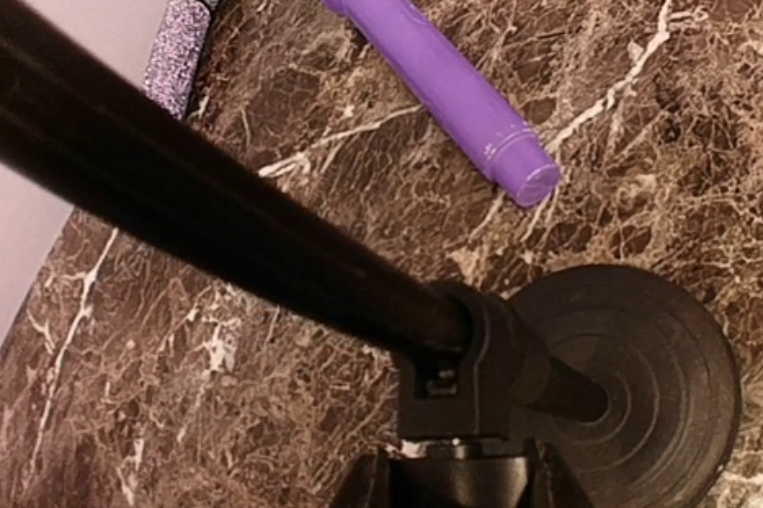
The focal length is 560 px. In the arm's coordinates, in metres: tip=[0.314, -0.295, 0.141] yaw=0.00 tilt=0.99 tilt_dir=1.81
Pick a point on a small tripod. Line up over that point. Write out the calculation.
Small tripod: pixel (606, 414)
Spot straight below the gripper: (563, 466)
Offset right in the image ≈ 0.018 m
Offset up in the image ≈ 0.019 m
Image right, in the arm's axes = (cos(yaw), sin(yaw)) = (cos(0.00), sin(0.00)) = (1.000, 0.000)
Image up, in the arm's axes = (-sin(yaw), cos(yaw)) = (0.000, 1.000)
Move = offset right × image right + offset up × image up = 0.018 × (1.000, 0.000) + 0.019 × (0.000, 1.000) = (0.018, 0.019) m
New position = tip + move = (0.314, -0.295) + (0.018, 0.019) = (0.332, -0.276) m
Length of the move = √(0.018² + 0.019²) = 0.026 m
Lined up before moving (within 0.02 m)? 0.026 ≥ 0.02, so no
